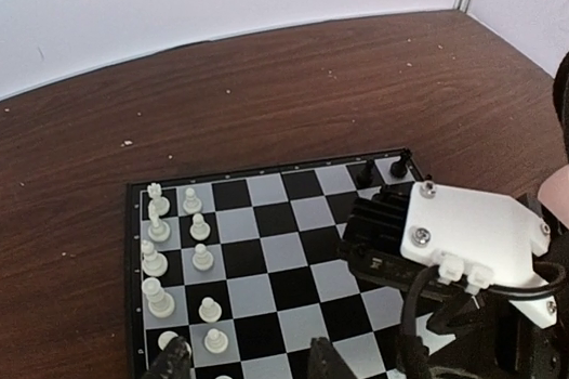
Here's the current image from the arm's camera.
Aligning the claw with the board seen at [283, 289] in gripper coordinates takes 25 millimeters to the right and 102 millimeters down.
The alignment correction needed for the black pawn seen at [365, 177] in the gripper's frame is 105 millimeters to the right and 56 millimeters down.
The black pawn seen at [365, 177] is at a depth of 324 millimeters.
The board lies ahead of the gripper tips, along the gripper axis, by 134 millimeters.
